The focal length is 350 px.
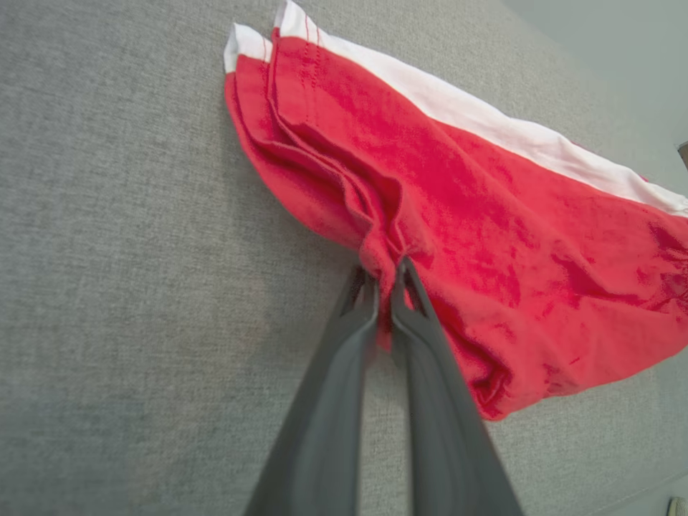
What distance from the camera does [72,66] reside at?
0.395 ft

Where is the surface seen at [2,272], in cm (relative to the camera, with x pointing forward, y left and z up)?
(10.2, 9.6, -0.4)

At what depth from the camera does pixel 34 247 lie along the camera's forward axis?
0.106 m

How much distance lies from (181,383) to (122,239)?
50 mm

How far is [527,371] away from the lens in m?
0.171

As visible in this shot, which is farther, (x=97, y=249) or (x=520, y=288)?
(x=520, y=288)

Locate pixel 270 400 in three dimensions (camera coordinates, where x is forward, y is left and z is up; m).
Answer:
(0.128, 0.026, -0.051)

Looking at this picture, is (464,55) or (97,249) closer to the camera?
(97,249)

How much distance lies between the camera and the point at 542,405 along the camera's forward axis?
189 mm

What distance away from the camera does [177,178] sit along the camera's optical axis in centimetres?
12.8

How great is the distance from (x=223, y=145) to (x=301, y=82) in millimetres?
50

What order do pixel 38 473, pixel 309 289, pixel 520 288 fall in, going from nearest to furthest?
1. pixel 38 473
2. pixel 309 289
3. pixel 520 288

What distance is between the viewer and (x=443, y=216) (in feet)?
0.591

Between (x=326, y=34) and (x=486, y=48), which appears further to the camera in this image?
(x=486, y=48)

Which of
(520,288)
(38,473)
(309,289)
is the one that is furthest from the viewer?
(520,288)

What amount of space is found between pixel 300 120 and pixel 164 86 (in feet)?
0.172

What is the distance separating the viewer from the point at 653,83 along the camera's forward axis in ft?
2.251

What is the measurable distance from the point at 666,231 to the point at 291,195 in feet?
0.894

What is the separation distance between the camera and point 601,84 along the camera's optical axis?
360 millimetres

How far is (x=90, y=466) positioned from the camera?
4.09 inches

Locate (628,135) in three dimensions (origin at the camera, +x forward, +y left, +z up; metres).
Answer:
(0.355, -0.317, 0.137)

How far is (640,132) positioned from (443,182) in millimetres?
378

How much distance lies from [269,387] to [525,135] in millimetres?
225
